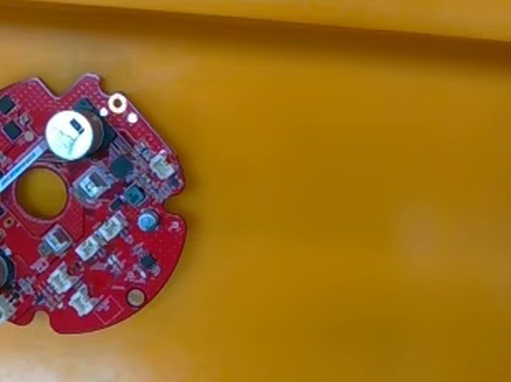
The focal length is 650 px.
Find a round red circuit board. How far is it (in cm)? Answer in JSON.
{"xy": [113, 238], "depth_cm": 23.4}
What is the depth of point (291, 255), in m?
0.251
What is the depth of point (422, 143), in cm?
23.6
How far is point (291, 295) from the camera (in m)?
0.257
